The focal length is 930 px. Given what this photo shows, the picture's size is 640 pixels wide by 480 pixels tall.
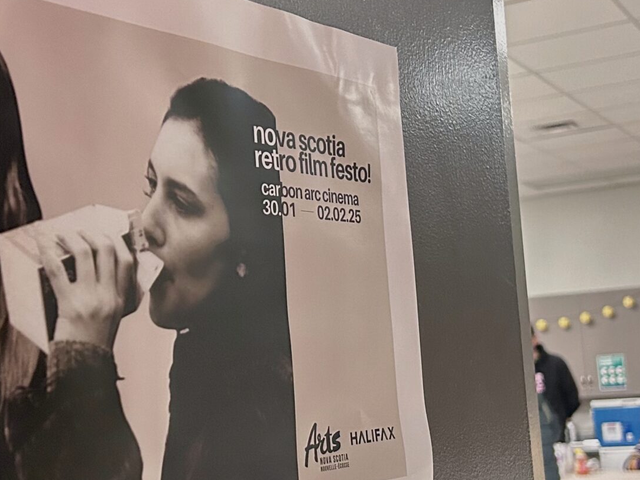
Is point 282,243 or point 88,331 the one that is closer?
point 88,331

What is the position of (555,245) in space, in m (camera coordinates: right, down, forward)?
(2.23, 0.06, 9.12)

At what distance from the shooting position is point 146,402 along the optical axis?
67 centimetres

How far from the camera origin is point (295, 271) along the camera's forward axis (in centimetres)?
80

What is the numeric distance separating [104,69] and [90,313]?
176 millimetres

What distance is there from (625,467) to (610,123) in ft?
7.54

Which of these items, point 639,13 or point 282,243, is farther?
point 639,13

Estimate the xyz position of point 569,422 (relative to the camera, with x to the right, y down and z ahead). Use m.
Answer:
(2.09, 1.54, 7.94)

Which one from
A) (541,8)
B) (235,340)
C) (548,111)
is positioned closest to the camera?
(235,340)

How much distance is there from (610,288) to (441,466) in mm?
8022

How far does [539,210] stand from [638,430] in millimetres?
2570

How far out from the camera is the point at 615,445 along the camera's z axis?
7.47 m

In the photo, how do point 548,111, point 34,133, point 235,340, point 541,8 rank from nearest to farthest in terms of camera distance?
point 34,133
point 235,340
point 541,8
point 548,111

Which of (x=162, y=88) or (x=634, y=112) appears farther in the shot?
(x=634, y=112)

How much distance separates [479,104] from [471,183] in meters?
0.11

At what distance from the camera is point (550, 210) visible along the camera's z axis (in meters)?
9.18

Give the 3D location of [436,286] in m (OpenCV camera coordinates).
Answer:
(0.12, 0.05, 0.98)

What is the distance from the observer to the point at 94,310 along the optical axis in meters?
0.64

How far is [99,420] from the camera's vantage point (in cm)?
64

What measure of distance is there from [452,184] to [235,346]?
0.40 m

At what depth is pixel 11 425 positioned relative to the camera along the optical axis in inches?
22.9

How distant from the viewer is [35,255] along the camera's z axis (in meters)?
0.61

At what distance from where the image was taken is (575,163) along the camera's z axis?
7821mm
